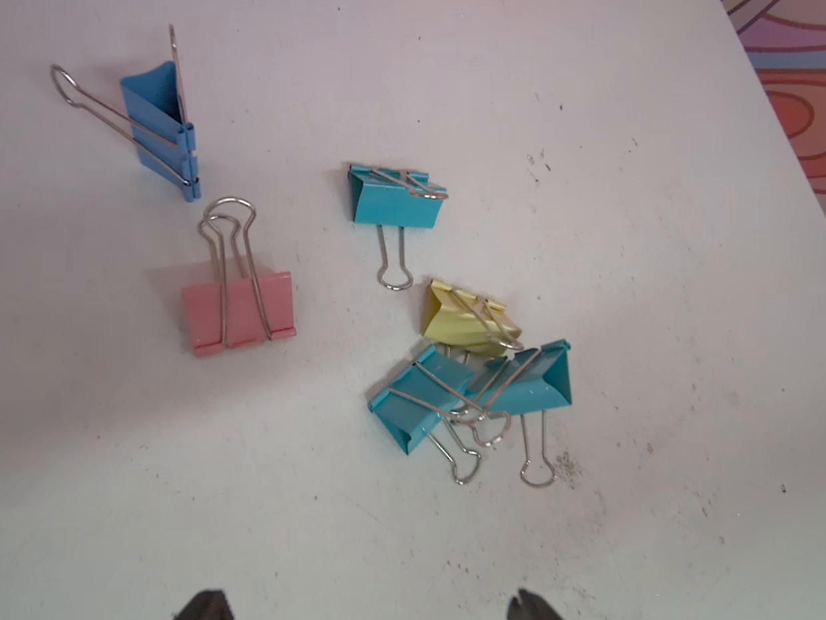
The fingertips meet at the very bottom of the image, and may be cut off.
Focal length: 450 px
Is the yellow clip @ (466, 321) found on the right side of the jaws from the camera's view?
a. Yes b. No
a
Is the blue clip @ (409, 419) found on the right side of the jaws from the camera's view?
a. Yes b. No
a
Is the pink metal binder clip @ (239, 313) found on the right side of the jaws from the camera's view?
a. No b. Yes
a
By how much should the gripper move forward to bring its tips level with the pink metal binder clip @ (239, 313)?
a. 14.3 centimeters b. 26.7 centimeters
a
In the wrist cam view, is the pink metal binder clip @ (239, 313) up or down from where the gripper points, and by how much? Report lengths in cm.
1.1 centimeters up
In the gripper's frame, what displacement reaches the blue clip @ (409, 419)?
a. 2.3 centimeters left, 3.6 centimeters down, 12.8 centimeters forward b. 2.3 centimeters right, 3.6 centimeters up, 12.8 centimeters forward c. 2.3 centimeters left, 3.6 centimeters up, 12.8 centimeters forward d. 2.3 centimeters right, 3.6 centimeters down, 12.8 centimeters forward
d
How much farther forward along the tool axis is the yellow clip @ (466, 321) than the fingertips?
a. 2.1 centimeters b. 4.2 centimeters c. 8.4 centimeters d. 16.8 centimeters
d
